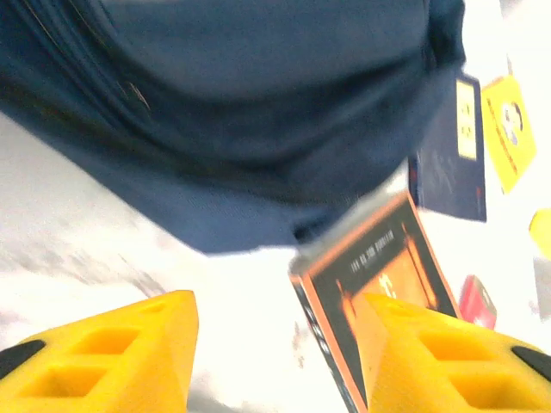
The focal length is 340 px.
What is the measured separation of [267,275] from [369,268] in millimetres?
90

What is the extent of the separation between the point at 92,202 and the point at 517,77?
74.3cm

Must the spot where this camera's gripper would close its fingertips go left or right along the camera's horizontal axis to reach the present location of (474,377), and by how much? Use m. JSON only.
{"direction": "right", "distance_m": 0.033}

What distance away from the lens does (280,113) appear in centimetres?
17.8

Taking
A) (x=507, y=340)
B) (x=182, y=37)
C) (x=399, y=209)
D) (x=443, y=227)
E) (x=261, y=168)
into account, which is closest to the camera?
(x=507, y=340)

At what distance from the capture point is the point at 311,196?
0.159 m

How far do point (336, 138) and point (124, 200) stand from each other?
11.4cm

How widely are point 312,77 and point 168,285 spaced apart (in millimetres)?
135

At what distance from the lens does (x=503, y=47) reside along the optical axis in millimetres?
575

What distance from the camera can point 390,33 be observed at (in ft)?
0.698

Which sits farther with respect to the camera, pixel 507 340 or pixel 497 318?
pixel 497 318

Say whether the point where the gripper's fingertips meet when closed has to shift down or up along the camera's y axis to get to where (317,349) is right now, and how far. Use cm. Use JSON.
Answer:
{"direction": "down", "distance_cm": 7.5}

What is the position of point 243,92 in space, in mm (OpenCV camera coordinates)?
(-15, -54, 162)

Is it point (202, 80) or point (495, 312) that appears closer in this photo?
point (202, 80)

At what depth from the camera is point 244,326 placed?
0.208 m

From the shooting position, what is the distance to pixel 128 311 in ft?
0.252

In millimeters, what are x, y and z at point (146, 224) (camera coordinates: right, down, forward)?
(-68, 10, 178)

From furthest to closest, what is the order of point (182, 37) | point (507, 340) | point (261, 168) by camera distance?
1. point (261, 168)
2. point (182, 37)
3. point (507, 340)

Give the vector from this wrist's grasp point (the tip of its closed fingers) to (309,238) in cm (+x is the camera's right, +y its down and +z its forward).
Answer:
(1.6, -1.3, 7.2)

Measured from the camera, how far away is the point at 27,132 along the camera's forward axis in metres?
0.150

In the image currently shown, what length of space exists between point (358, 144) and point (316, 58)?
1.96 inches

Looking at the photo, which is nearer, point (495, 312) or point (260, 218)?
point (260, 218)

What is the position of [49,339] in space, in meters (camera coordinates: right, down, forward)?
(-0.044, 0.026, 0.065)

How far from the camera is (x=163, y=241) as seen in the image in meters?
0.183

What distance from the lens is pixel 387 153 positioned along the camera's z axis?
0.595 ft

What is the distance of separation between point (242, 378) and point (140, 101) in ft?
0.542

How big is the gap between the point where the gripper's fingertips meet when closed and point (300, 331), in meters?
0.152
